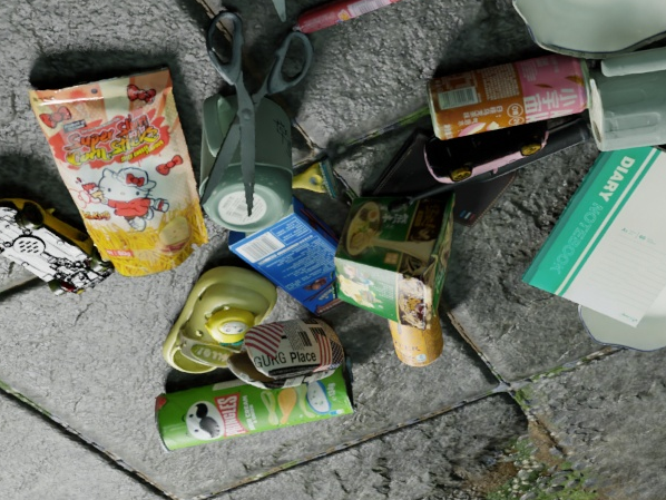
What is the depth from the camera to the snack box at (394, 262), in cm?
104.5
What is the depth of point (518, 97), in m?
0.916
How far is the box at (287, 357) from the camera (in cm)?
112.7
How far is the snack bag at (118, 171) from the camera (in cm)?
95.4
